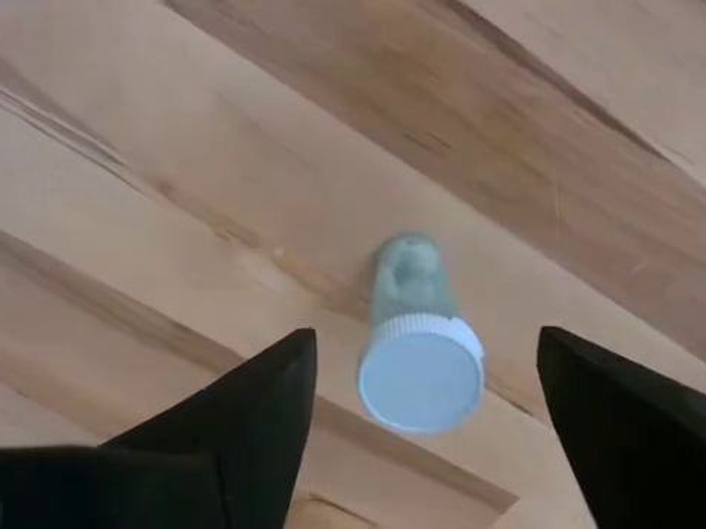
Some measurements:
gripper tip distance to the pale bottle at (x=414, y=341):
1.3 centimeters
